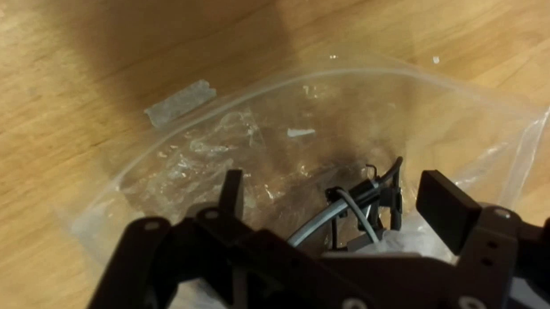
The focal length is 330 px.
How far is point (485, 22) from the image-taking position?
0.762ft

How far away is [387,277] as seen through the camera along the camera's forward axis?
3.44 inches

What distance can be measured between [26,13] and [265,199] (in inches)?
6.81

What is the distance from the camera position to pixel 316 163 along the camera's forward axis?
240 mm

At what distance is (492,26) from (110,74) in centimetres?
25.9

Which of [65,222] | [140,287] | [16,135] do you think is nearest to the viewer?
[140,287]

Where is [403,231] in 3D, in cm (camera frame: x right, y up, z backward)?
(11.1, -6.7, -28.3)

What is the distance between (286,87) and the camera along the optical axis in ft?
0.691

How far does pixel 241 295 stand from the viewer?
0.098 metres

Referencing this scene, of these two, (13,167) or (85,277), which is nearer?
(13,167)

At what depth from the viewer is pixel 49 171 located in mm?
191

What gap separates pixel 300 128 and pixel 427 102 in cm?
10.1

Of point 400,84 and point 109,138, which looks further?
point 400,84

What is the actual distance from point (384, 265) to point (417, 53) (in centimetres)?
18.2

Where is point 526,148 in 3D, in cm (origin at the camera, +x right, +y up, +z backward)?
(22.0, 0.5, -28.4)

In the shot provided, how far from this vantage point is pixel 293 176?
239mm

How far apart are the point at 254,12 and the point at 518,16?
19.8 cm

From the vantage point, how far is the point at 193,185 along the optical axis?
0.722ft

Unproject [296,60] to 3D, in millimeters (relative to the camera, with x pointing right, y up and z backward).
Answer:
(14, 59, -206)

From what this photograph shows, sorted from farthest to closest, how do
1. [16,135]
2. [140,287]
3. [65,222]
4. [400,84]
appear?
[400,84] → [65,222] → [16,135] → [140,287]

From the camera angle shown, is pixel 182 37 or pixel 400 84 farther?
pixel 400 84

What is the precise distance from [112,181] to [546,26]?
33.2 centimetres

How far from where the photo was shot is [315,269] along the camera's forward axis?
0.080 meters
